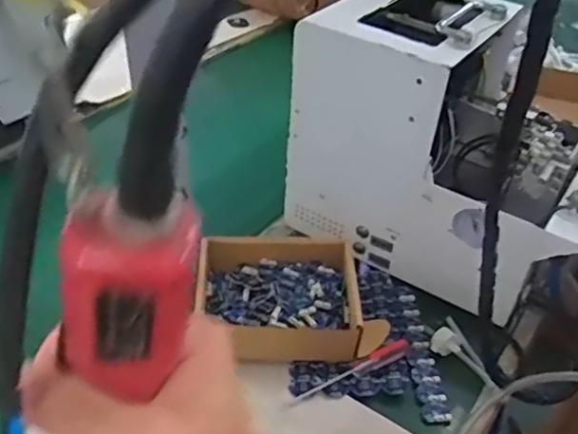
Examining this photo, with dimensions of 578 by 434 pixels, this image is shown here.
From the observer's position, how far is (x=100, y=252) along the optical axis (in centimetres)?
17.8

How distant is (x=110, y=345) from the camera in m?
0.198

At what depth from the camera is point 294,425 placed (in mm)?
559

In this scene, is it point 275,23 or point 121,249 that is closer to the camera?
point 121,249

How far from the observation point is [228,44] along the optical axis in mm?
1210

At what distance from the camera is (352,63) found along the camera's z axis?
1.894 ft

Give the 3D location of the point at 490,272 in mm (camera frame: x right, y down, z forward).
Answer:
(148, 41, 440)

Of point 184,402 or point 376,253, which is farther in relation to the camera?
point 376,253

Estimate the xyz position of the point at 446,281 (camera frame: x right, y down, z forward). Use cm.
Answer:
(17.4, 7.1, 66.0)

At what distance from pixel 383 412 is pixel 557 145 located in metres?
0.311

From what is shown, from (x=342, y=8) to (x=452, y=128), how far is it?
0.549ft

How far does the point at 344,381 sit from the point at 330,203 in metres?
0.209

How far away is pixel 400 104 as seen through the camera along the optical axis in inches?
22.70

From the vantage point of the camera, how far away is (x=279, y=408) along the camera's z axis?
22.30 inches

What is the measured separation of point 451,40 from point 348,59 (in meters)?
0.095

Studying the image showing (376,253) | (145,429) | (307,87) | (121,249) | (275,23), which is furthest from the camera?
(275,23)

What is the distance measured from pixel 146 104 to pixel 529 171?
1.599 ft

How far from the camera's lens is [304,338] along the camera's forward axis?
58.4 centimetres

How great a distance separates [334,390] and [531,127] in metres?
0.328

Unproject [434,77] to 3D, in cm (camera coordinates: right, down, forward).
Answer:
(12.9, -12.4, 54.6)

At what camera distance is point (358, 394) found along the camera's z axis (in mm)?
576

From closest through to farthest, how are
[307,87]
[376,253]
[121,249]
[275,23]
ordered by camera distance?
[121,249] < [307,87] < [376,253] < [275,23]

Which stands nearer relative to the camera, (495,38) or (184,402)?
(184,402)
